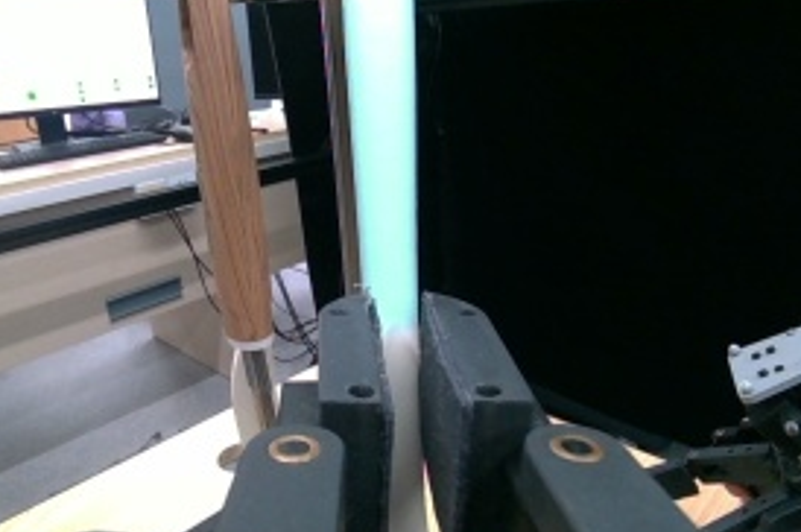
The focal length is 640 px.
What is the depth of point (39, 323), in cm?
147.0
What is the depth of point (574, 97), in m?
1.21
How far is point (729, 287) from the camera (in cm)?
110.1
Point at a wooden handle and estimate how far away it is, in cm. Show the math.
Location: (229, 182)
Opposite edges: (195, 155), (253, 148)
Size in pixels = √((253 − 195)² + (155 − 148)²) = 58 px
True size ≈ 1.7 cm
Depth = focal length × true size ÷ size in pixels = 640 × 1.7 ÷ 58 = 18.8 cm
